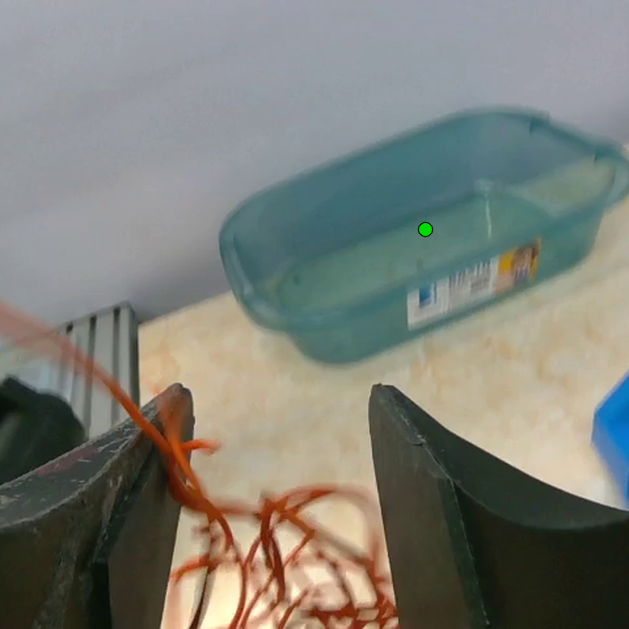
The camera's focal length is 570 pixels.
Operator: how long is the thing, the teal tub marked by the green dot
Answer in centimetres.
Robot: ~36.8 centimeters.
